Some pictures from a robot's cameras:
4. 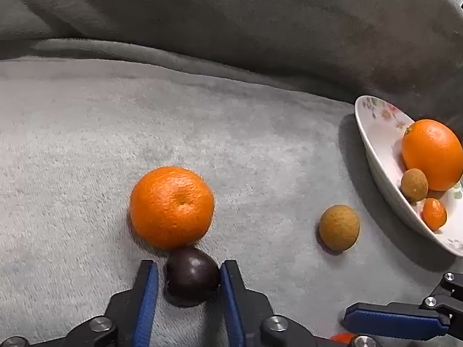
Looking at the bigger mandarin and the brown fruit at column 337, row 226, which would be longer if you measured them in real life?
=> the bigger mandarin
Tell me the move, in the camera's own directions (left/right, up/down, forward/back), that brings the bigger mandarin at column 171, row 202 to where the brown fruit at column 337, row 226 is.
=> 3.5 inches to the right, 0.6 inches down, 1.2 inches forward
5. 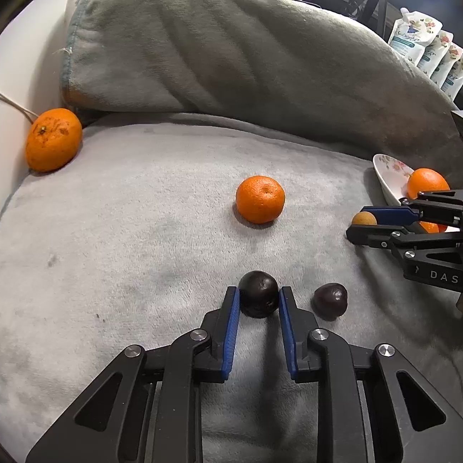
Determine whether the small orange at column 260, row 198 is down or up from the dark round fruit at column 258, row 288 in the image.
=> up
